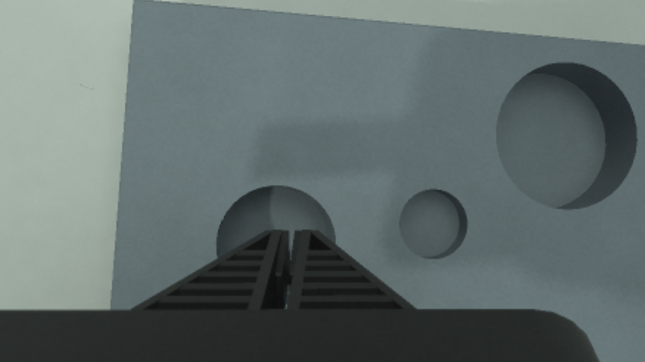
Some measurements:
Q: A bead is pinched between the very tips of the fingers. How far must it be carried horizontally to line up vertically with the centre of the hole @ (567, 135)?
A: 3 in.
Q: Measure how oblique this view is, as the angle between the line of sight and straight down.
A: 6 deg.
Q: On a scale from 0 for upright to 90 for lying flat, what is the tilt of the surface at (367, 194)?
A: 90 deg.
